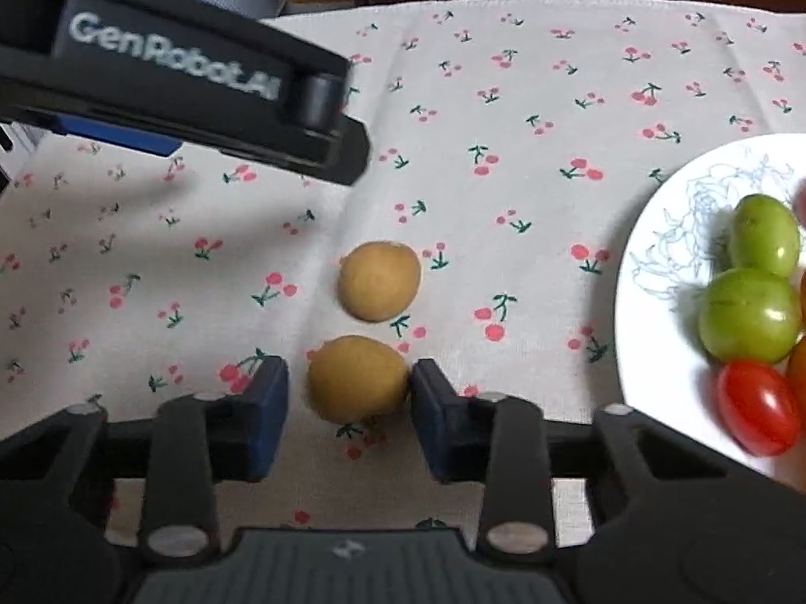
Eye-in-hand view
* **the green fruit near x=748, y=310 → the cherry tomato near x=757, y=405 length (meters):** 0.027
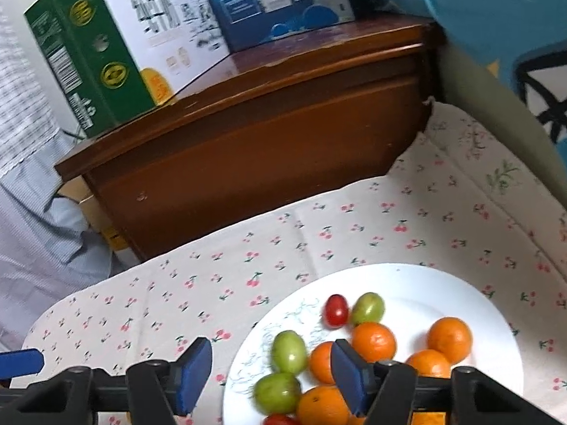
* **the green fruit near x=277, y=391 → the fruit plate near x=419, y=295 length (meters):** 0.128
